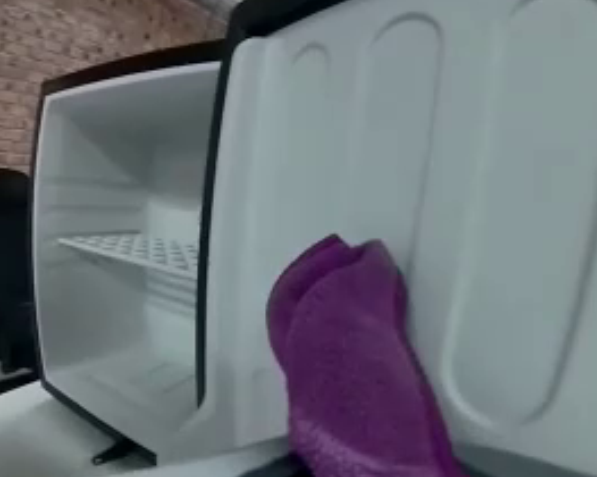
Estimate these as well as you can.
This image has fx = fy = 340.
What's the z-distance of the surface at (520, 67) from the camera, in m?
0.084 m
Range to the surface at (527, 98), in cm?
8.3 cm
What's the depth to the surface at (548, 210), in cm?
7.9 cm
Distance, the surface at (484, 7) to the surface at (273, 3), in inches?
4.6 in
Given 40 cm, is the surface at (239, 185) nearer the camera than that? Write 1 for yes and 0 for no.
1
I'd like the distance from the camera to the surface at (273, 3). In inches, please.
6.7 in
